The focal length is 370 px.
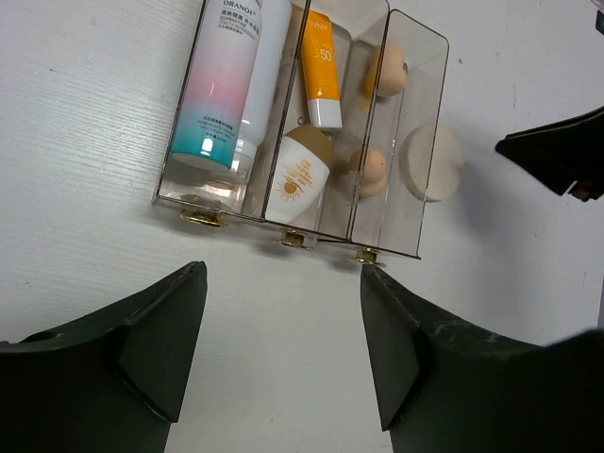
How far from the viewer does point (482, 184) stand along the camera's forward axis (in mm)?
477

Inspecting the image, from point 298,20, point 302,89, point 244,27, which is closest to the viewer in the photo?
point 244,27

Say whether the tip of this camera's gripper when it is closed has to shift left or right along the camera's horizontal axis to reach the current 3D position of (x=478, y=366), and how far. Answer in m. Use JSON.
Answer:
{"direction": "right", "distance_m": 0.032}

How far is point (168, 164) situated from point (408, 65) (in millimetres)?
293

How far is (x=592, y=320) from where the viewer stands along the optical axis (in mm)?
584

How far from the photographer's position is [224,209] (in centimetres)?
29.8

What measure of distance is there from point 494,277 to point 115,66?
491mm

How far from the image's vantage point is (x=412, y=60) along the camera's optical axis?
417 millimetres

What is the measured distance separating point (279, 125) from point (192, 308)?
195 millimetres

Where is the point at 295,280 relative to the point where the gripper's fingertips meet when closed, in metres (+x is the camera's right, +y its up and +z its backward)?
(0.006, -0.033, -0.216)

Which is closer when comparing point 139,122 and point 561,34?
point 139,122

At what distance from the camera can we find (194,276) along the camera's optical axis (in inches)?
5.25

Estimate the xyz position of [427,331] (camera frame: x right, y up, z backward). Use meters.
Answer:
(0.029, -0.022, -0.079)

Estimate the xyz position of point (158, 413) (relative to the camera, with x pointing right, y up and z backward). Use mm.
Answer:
(-37, -50, -100)

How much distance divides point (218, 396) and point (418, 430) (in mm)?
291

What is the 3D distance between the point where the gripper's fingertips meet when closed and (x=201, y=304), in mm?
34

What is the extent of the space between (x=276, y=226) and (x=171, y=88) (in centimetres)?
14.9

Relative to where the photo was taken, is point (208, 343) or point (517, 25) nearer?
point (208, 343)

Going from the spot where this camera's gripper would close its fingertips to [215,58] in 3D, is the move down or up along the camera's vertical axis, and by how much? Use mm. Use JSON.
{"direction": "up", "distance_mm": 136}

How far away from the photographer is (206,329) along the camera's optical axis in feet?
1.079

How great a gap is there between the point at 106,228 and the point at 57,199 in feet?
0.133

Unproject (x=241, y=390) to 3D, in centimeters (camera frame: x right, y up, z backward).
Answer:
(-5.0, -14.9, -34.3)

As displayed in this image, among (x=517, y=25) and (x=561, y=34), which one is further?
(x=561, y=34)

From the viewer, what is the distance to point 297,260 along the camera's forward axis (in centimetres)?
36.7

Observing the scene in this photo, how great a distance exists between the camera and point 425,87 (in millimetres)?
399

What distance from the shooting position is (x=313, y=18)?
0.352 m

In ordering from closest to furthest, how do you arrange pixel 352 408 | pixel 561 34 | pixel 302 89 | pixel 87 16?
pixel 87 16
pixel 302 89
pixel 352 408
pixel 561 34
